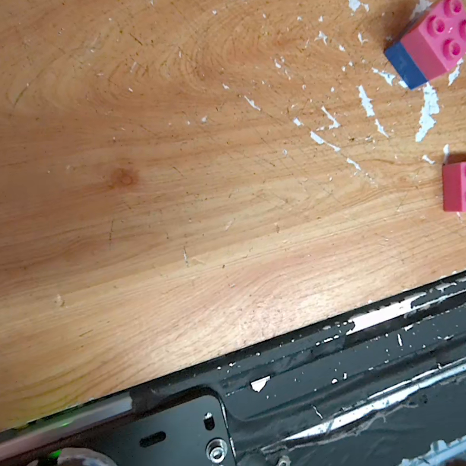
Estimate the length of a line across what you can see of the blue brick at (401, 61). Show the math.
True size ≈ 3.1 cm
Edge pixels: (391, 46), (419, 86)
Apparent size = √((419 − 391)² + (86 − 46)²) = 49 px
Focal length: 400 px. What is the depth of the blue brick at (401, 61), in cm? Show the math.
Depth = focal length × true size / apparent size = 400 × 3.1 / 49 = 25.3 cm
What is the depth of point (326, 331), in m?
0.277
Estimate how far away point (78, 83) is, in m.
0.223
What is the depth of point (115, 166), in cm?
23.2
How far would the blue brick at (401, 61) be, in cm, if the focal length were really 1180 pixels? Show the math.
Depth = focal length × true size / apparent size = 1180 × 3.1 / 49 = 74.7 cm
